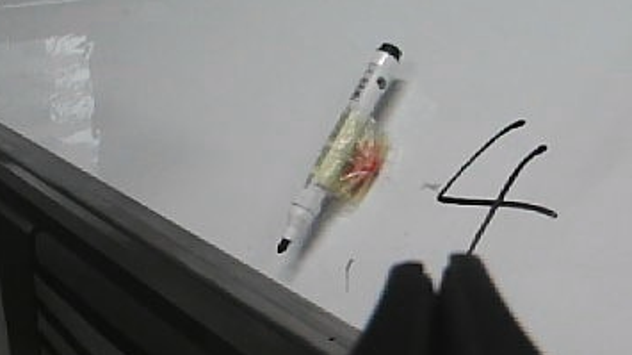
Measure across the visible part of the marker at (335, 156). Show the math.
Physical size ≈ 12.8 cm
Endpoints: (285, 250), (396, 46)
Apparent size = √((396 - 285)² + (250 - 46)²) = 232 px
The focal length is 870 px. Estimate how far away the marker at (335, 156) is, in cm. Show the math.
Distance from the camera = focal length · physical size / apparent size = 870 · 12.8 / 232 = 48.0 cm
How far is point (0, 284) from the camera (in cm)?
106.0
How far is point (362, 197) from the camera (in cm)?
47.0
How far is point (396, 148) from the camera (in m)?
0.478
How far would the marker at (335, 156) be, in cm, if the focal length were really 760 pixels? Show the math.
Distance from the camera = focal length · physical size / apparent size = 760 · 12.8 / 232 = 41.9 cm
